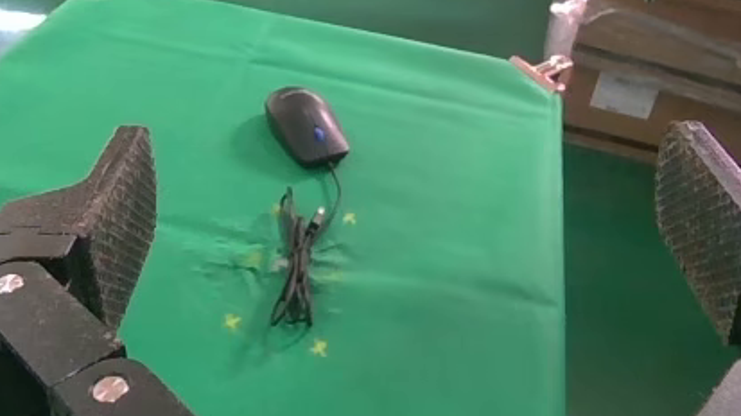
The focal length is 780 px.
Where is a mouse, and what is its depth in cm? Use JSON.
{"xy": [302, 117], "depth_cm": 73.8}
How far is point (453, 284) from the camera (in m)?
0.61
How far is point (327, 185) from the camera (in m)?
0.70
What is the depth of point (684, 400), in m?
1.48
